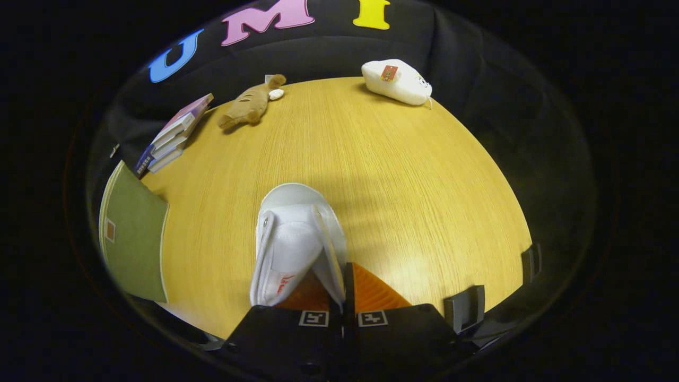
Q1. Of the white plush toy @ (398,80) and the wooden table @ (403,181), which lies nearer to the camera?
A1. The wooden table.

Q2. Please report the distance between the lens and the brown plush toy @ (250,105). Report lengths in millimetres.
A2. 304 millimetres.

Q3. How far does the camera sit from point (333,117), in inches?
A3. 12.9 inches.

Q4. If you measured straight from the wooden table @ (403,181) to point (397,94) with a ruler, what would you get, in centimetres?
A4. 25.9 centimetres.

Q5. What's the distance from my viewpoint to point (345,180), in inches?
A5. 9.5 inches.

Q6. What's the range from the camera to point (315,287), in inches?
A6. 4.0 inches.

